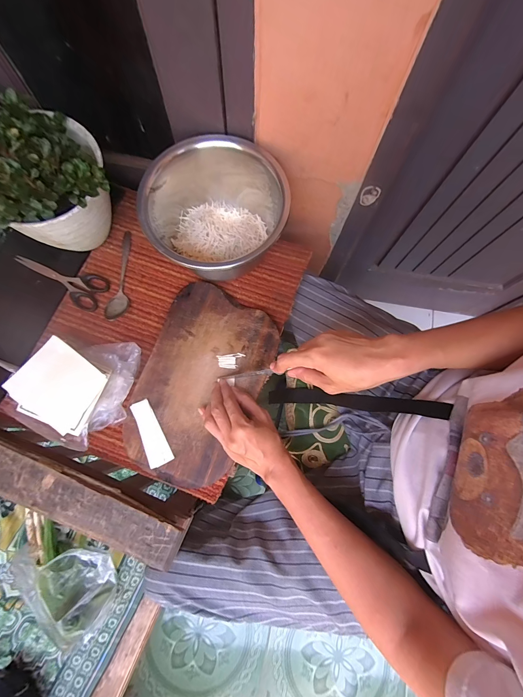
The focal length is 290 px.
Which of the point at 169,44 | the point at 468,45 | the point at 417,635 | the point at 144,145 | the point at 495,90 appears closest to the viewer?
the point at 417,635

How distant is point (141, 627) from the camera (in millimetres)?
567

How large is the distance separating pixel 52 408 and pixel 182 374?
195mm

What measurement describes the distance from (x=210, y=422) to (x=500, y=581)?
12.48 inches

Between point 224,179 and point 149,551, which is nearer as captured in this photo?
point 149,551

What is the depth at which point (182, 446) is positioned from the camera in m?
0.425

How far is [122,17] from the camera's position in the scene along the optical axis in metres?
0.366

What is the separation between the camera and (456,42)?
322 mm

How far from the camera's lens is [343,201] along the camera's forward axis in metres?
0.532

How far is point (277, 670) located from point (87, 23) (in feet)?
4.583

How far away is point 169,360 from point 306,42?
427 mm

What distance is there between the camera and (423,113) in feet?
1.261

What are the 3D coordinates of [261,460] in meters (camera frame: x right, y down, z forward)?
(0.000, 0.154, 0.390)

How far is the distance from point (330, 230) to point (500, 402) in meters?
0.459

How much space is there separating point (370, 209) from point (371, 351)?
13.39 inches

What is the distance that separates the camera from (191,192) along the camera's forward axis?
55.9 centimetres

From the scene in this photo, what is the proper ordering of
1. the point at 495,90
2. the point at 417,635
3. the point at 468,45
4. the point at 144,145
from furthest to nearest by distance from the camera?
the point at 144,145 → the point at 495,90 → the point at 468,45 → the point at 417,635

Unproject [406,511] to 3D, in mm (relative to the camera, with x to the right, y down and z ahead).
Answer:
(159, 179, 311)

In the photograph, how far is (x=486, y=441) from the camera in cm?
24.8

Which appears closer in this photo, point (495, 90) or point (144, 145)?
point (495, 90)

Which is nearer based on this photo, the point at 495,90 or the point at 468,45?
the point at 468,45

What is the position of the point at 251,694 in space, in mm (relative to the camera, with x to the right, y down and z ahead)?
(-29, 960, 764)

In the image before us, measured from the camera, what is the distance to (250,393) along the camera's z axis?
1.456ft
